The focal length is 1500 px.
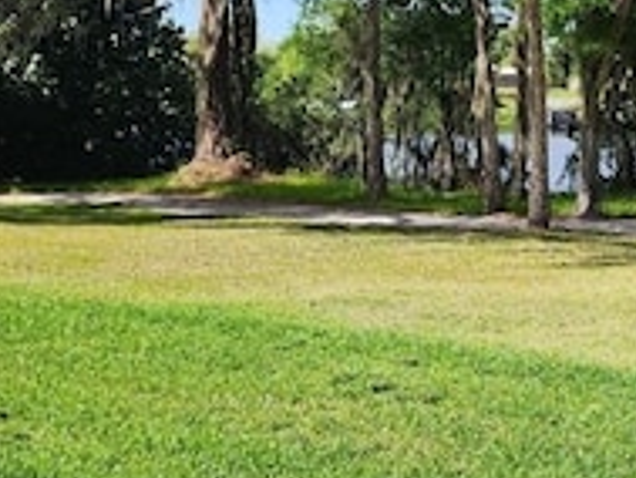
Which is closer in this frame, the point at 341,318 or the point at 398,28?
the point at 341,318

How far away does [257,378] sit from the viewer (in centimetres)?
735

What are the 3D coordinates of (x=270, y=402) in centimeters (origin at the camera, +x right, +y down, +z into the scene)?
(-20, 72, 677)

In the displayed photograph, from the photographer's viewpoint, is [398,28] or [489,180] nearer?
[489,180]

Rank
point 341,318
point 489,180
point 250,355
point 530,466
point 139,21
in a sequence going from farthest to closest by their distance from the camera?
1. point 139,21
2. point 489,180
3. point 341,318
4. point 250,355
5. point 530,466

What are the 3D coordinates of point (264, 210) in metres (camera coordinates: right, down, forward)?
(-0.74, -0.41, 22.36)

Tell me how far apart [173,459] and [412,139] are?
79.3 ft

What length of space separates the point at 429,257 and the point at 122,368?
24.4ft

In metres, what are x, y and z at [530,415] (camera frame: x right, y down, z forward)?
(0.90, 0.76, 6.40)

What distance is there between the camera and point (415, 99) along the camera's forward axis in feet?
92.5

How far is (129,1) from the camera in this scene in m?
30.9

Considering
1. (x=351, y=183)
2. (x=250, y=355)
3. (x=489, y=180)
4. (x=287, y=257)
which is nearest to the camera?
(x=250, y=355)

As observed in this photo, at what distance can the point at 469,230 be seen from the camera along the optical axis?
18284 millimetres

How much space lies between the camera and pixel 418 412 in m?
6.51

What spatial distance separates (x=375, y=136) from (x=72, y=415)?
18.2 m

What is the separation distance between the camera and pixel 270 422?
634 cm

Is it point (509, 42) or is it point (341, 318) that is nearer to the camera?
point (341, 318)

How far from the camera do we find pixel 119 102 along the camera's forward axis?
101 ft

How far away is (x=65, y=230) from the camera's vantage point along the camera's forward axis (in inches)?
718

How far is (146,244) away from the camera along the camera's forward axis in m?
16.3

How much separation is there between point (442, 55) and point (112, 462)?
69.8 ft

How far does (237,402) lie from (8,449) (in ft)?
4.18

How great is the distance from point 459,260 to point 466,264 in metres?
0.31
